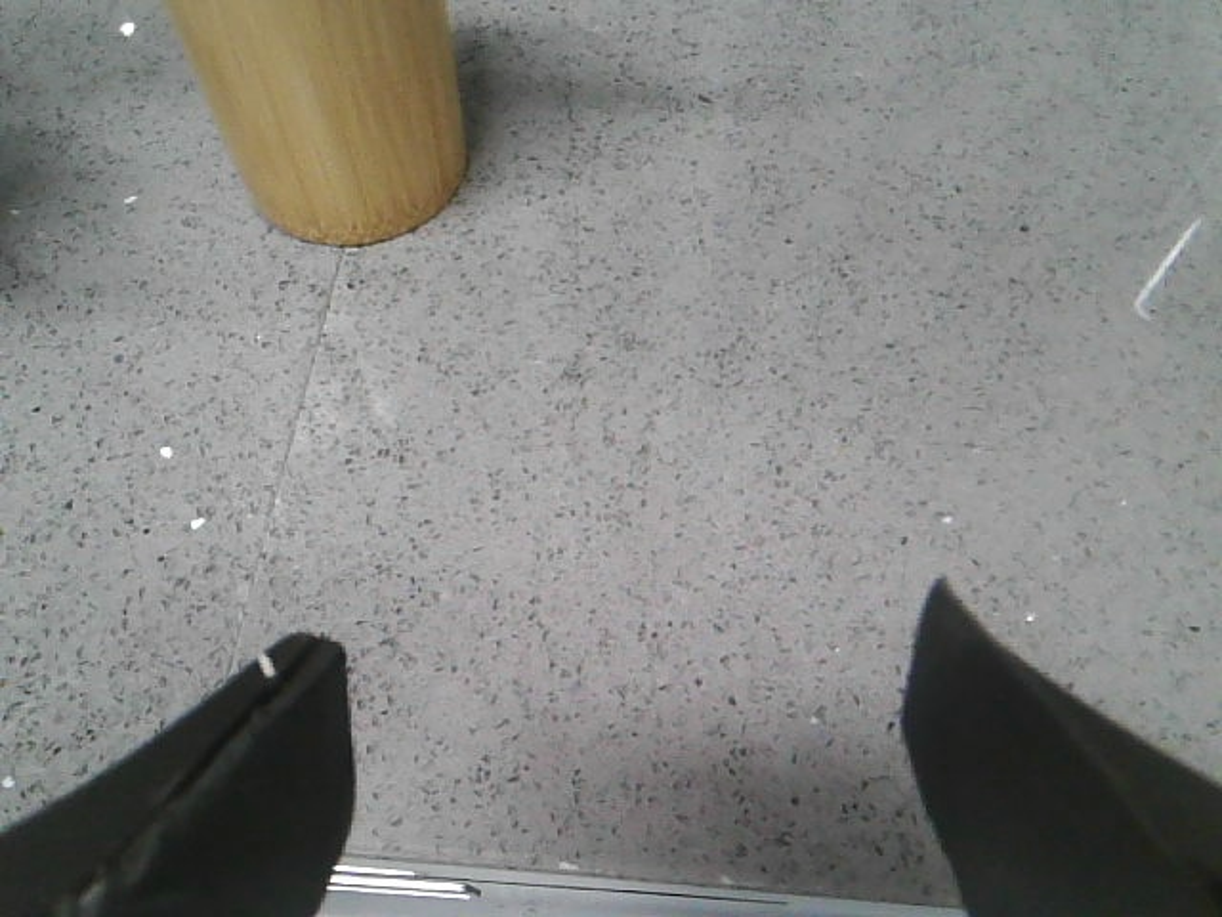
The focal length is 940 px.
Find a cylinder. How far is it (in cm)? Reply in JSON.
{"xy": [333, 94], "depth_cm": 27.4}
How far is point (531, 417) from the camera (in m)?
0.296
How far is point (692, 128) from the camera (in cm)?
35.7
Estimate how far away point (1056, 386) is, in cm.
30.2
